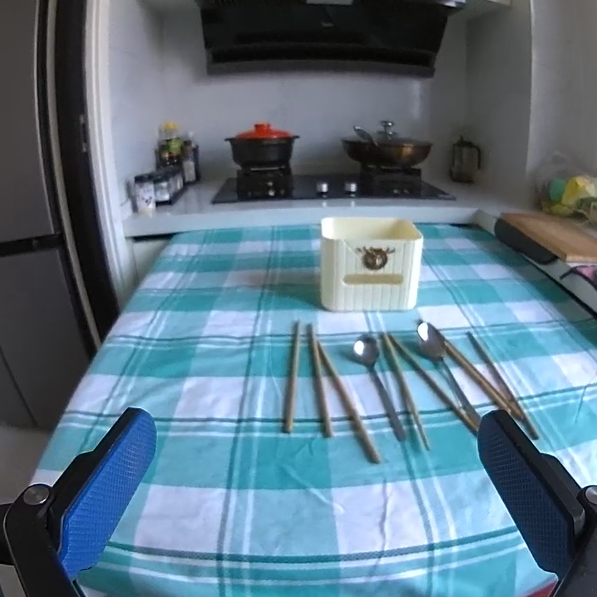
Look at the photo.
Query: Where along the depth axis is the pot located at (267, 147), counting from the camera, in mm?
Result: The depth is 1157 mm.
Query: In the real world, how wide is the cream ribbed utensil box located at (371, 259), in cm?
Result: Roughly 15.9 cm.
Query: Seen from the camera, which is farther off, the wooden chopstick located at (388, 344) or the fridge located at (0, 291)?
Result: The fridge, it's more distant.
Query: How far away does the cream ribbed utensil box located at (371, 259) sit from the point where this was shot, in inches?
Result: 23.3 in.
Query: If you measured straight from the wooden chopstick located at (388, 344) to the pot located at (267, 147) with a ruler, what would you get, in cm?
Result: ~86.5 cm
